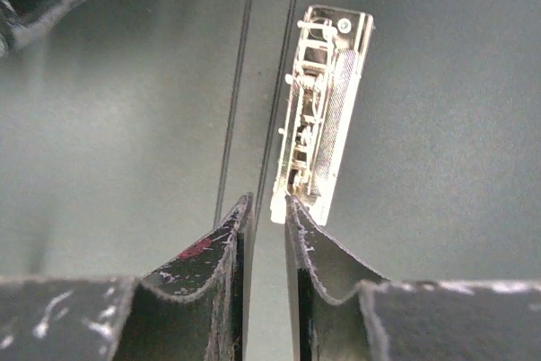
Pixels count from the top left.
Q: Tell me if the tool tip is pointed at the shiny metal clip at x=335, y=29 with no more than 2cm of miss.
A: No.
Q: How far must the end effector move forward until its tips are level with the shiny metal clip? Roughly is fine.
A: 7cm.
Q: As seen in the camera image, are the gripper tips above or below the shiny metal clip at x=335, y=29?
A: Below.
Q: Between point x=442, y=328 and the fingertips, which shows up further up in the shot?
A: The fingertips.
